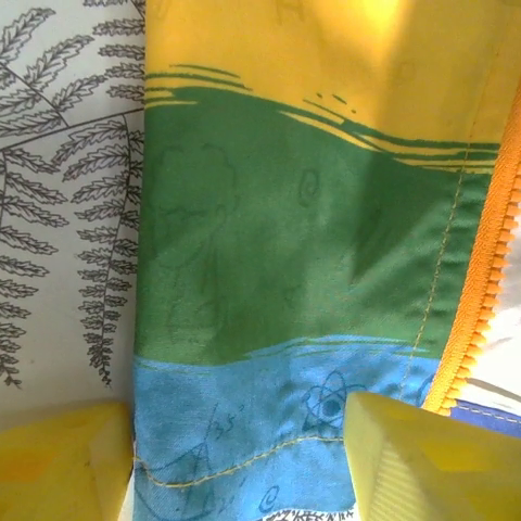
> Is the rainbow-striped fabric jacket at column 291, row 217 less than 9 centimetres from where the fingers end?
yes
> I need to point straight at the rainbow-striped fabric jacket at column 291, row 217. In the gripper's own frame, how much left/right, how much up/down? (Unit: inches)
0.5 inches to the right; 1.6 inches up
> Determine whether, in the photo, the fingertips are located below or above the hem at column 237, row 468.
above
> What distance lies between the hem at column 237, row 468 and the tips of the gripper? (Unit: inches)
0.6 inches
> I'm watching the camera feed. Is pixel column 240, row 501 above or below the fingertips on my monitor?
below
